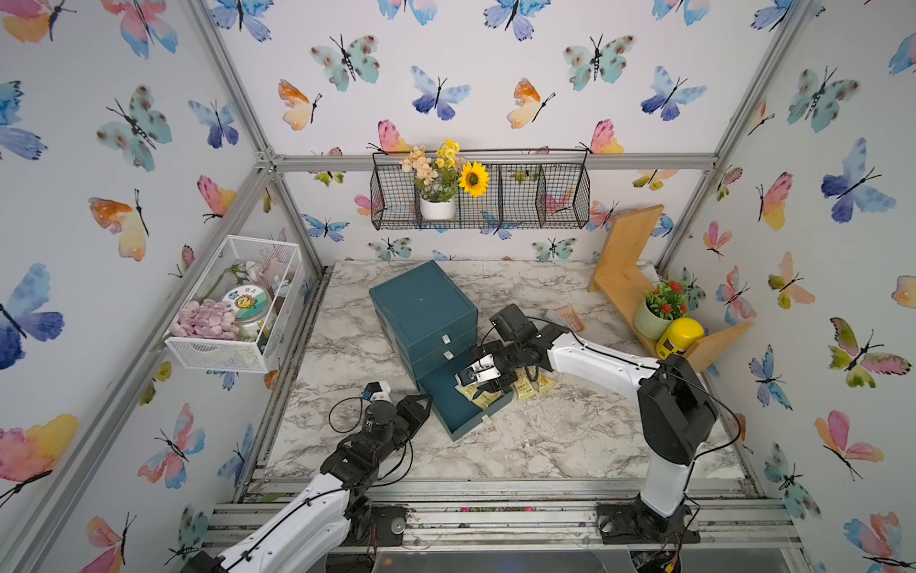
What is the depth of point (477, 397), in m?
0.916
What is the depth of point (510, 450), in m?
0.854
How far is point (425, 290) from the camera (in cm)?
87.2
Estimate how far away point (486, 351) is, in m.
0.790
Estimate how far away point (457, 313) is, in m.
0.823
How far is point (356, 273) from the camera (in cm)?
121.6
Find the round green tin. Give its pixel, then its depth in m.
(250, 303), 0.666 m
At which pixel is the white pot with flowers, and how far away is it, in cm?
(442, 185), 92.7 cm
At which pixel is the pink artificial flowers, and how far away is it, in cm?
(209, 318), 60.6 cm
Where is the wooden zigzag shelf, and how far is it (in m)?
(620, 284), 1.096 m
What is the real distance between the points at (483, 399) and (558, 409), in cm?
19.4
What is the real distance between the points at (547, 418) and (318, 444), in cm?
56.3
